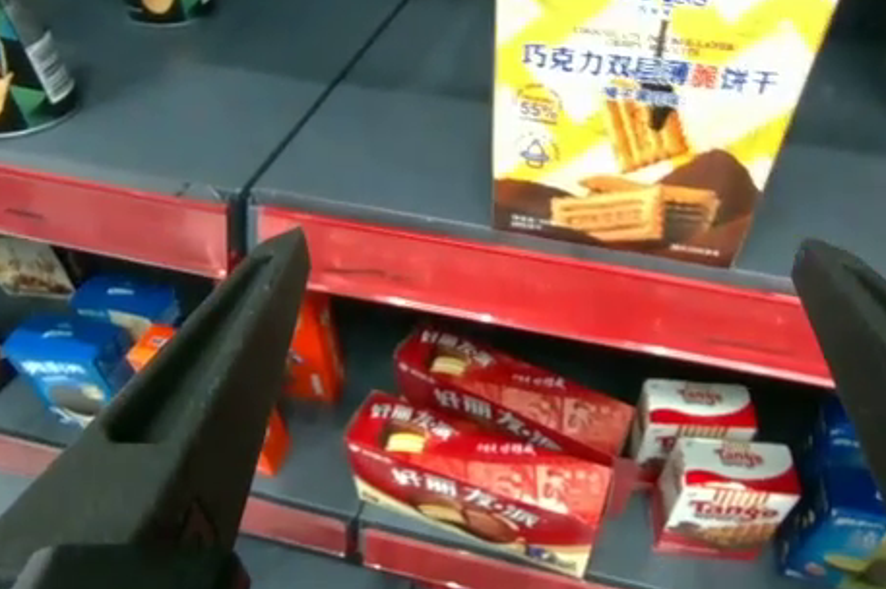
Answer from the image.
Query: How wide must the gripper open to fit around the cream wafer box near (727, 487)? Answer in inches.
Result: 4.5 inches
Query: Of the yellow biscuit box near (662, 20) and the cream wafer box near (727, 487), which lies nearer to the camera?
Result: the yellow biscuit box
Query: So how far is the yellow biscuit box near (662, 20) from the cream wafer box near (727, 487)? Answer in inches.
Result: 16.0 inches
